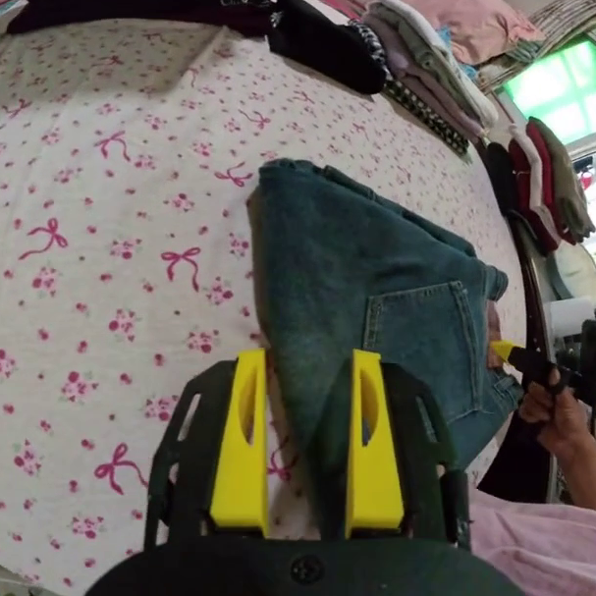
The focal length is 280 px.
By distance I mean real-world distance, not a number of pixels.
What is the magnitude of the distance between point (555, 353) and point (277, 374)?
873 millimetres

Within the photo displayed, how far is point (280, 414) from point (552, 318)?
91.7cm

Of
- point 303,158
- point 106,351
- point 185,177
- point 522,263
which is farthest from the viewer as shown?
point 522,263

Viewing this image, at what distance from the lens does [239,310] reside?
17.8 centimetres

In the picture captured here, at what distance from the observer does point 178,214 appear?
0.584 feet

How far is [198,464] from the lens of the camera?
0.065 meters

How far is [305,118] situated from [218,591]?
37.0cm

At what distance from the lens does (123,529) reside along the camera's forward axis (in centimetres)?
9.8

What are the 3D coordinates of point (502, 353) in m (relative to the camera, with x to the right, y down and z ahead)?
(0.268, 0.061, 0.297)

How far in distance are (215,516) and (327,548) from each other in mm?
30

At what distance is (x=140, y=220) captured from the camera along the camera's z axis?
6.45 inches

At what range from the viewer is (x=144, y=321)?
146 millimetres

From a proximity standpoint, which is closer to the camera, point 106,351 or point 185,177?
point 106,351

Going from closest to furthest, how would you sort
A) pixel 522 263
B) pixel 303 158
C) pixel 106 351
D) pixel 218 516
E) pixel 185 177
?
pixel 218 516
pixel 106 351
pixel 185 177
pixel 303 158
pixel 522 263

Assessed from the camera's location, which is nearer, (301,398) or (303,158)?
(301,398)

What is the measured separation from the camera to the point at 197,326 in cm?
16.1

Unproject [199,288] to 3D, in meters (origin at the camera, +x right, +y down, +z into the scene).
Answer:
(-0.062, -0.008, 0.170)

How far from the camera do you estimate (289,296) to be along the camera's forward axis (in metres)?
0.179

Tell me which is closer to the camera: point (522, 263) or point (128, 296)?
point (128, 296)

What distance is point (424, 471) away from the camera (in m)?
0.062

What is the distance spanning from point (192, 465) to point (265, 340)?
11.6 cm

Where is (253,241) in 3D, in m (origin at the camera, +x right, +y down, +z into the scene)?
(-0.032, -0.042, 0.201)

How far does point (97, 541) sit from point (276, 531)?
111 millimetres
